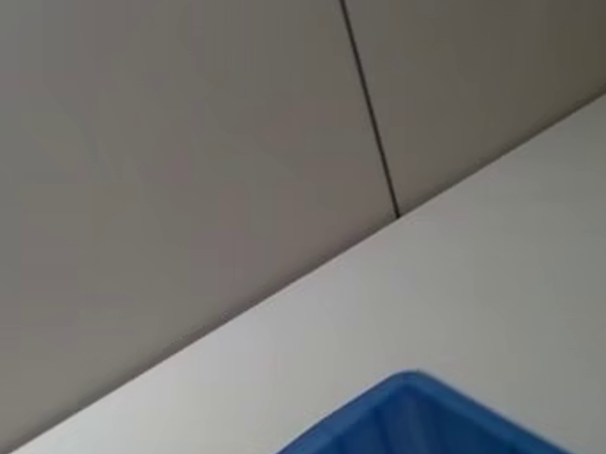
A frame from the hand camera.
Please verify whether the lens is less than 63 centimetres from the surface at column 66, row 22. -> Yes.
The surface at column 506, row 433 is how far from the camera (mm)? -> Depth: 270 millimetres.
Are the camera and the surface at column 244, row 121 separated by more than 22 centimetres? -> Yes.
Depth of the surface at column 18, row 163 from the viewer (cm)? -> It's 43.6 centimetres away.
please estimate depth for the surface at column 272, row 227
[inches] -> The camera is 21.6 inches from the surface at column 272, row 227.
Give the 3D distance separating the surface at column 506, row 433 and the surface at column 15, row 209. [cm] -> Around 32.6 centimetres.
